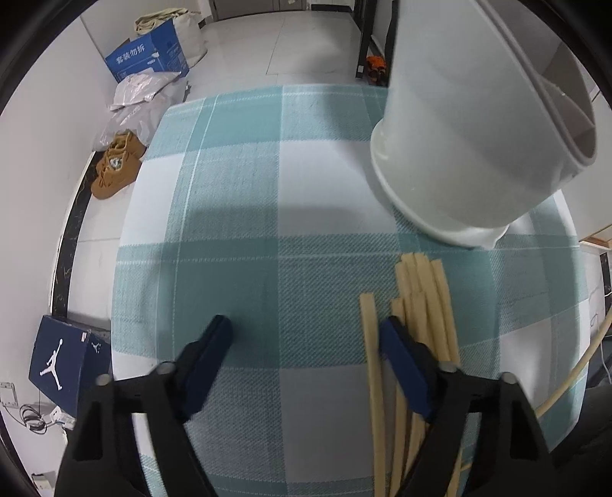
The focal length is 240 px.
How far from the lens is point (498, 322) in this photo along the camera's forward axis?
11.2 cm

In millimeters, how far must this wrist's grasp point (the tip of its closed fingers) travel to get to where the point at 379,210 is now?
79

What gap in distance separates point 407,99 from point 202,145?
14.3 centimetres

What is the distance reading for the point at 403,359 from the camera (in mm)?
83

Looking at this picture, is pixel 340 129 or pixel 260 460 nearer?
pixel 260 460

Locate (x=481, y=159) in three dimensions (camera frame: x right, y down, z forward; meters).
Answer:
(0.064, -0.037, 0.062)

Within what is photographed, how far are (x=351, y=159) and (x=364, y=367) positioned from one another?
128 mm

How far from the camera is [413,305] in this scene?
115 mm

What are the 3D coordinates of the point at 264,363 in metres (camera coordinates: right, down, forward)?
(-0.021, 0.052, 0.111)

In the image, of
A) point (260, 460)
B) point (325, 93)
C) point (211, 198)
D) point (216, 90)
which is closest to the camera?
point (260, 460)

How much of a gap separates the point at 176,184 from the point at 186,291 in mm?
77

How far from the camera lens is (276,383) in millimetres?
108

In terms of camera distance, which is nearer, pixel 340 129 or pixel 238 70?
pixel 340 129

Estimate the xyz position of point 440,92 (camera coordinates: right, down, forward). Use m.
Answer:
(0.047, -0.059, 0.056)

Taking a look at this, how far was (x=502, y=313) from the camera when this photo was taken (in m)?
0.114

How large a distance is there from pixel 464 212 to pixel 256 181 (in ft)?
0.396

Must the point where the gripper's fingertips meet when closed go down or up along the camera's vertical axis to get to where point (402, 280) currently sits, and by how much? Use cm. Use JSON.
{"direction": "up", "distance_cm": 2.5}

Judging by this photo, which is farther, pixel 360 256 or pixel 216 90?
pixel 216 90

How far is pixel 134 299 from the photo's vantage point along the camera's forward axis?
0.118 m

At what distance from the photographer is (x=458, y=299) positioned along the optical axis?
4.65 inches

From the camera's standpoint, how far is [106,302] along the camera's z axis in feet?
1.752

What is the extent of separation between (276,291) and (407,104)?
0.111 metres

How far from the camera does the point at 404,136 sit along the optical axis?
0.301ft

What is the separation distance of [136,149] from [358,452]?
38.00 inches

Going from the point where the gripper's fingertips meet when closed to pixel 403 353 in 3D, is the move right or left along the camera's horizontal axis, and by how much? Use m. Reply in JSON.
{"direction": "right", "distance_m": 0.040}

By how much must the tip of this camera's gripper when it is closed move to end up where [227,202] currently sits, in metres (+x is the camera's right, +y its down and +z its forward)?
(-0.048, -0.071, 0.006)

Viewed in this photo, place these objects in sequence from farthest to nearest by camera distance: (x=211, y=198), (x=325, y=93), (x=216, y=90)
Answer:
(x=216, y=90), (x=325, y=93), (x=211, y=198)
